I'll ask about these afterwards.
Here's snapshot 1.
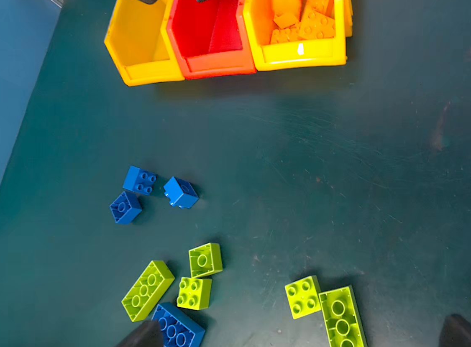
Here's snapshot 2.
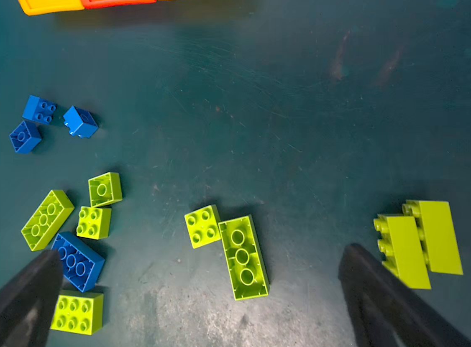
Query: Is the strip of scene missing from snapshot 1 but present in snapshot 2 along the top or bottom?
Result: bottom
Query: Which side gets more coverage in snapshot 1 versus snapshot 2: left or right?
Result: left
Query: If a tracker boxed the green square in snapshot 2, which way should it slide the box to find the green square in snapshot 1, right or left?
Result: right
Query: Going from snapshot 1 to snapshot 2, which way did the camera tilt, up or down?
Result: down
